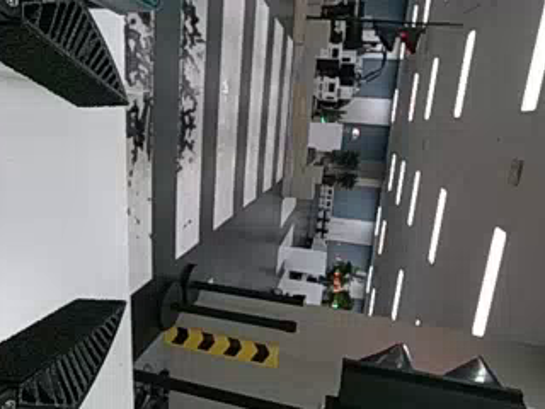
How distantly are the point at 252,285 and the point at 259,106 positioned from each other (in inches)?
96.96

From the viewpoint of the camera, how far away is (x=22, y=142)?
14.73 inches

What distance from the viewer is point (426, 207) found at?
7.15 meters

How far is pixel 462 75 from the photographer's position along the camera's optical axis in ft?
18.90

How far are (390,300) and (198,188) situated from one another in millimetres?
7882

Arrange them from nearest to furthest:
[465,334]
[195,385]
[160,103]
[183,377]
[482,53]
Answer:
[195,385]
[160,103]
[183,377]
[465,334]
[482,53]

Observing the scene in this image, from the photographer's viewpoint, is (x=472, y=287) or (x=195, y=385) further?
(x=472, y=287)

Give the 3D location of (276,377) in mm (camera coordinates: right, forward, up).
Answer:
(25, 2388, -1120)

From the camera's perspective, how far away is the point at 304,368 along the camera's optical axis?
92.43 inches

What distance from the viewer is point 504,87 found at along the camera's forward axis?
415.7 cm

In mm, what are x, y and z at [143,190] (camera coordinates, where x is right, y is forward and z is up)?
(-721, 2041, 81)

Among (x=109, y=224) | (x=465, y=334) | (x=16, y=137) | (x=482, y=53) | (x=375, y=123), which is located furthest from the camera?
(x=375, y=123)

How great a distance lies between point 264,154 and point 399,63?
9446 mm

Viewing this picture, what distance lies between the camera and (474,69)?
208.30 inches

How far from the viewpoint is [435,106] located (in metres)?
7.44

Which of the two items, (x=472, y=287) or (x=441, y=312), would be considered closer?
(x=472, y=287)

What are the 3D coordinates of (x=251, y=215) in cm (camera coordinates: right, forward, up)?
(-26.7, 455.2, -13.6)

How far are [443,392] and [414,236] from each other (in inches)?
263.85

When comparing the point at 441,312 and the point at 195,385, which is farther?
the point at 441,312

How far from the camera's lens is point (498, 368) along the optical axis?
8.024ft

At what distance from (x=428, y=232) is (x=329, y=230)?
6.96 meters

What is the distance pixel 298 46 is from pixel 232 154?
3.60 m

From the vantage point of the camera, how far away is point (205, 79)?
2681 mm
